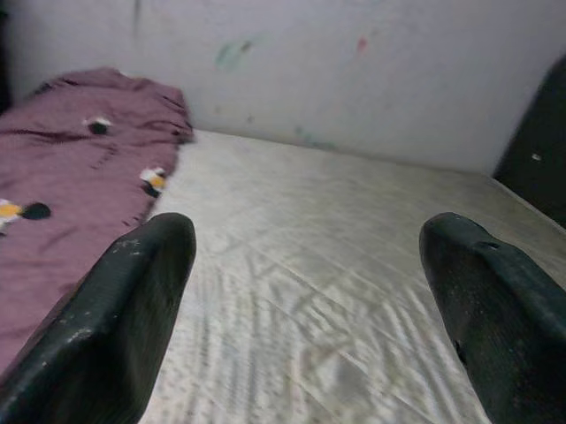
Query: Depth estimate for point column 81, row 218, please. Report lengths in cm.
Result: 68.6cm
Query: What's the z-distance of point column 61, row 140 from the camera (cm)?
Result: 91.8cm
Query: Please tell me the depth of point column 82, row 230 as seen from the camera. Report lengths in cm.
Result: 65.6cm
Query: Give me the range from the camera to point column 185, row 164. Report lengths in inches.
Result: 40.2in
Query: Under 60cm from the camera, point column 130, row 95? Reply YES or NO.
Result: NO
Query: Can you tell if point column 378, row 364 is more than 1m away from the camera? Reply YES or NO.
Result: NO
